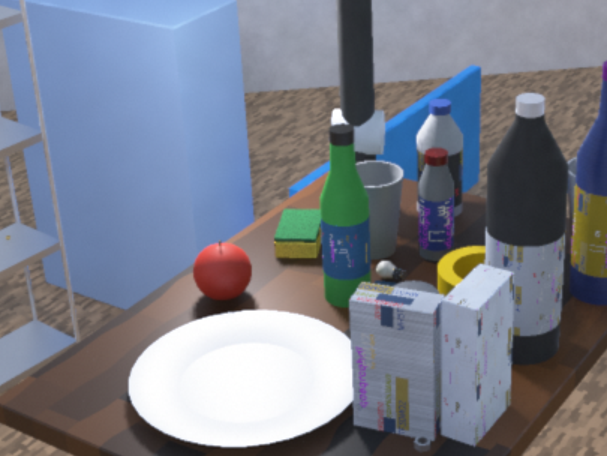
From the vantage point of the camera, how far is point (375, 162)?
165.2 cm

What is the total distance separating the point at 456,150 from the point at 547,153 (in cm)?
39.5

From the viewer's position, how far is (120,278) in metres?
2.85

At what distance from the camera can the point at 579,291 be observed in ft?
5.00

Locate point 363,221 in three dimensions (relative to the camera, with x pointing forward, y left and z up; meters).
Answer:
(1.496, -0.073, 0.008)

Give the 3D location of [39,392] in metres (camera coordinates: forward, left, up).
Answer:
(1.414, 0.303, -0.188)

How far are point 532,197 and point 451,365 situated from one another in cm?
20.4

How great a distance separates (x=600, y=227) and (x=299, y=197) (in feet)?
1.67

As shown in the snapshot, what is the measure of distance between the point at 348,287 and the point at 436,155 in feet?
0.69

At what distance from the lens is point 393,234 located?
163.9 cm

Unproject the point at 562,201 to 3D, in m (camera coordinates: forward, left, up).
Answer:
(1.332, -0.281, 0.028)

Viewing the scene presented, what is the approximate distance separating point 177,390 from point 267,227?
40.7 cm

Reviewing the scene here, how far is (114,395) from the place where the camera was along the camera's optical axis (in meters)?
1.40

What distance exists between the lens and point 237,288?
1546mm

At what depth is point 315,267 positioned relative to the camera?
163.5cm

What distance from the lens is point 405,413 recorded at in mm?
1292

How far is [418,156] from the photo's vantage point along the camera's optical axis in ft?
5.63
